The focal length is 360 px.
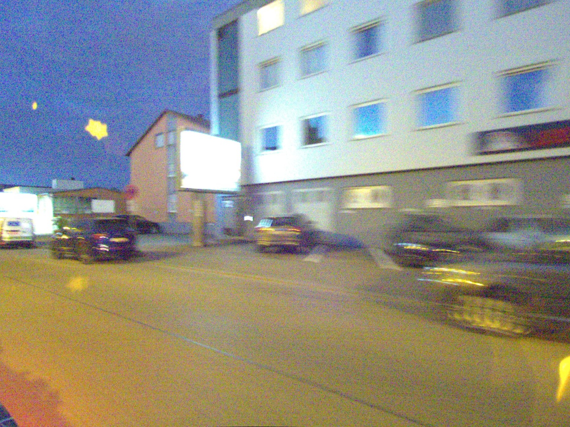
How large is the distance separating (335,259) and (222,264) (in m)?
3.59

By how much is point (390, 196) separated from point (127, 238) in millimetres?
10486

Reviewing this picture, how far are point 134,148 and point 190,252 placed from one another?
947 inches

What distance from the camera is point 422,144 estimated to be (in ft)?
45.9

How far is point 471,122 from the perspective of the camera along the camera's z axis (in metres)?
13.0

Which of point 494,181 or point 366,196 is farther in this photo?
point 366,196

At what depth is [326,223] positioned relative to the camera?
16725 millimetres

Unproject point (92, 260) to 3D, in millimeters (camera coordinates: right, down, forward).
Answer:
(-6776, 1619, 12076)

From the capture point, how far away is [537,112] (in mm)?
11953

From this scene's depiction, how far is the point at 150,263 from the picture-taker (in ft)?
39.3

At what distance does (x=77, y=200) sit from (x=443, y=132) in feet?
129

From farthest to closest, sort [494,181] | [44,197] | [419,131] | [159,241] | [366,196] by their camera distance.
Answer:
[44,197], [159,241], [366,196], [419,131], [494,181]

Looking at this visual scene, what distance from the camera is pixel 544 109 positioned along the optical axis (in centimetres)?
1187

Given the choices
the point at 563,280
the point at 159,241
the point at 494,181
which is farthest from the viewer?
the point at 159,241

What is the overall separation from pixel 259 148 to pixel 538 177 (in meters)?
12.0

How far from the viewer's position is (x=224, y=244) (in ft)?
56.0

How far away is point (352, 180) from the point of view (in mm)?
15991

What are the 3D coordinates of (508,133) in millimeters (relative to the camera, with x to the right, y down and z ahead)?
(7331, -2545, 12257)

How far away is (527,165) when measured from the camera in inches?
483

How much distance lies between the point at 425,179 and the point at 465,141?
188 cm

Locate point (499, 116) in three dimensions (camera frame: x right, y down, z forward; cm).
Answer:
(721, -319, 1257)

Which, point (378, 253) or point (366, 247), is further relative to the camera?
point (366, 247)
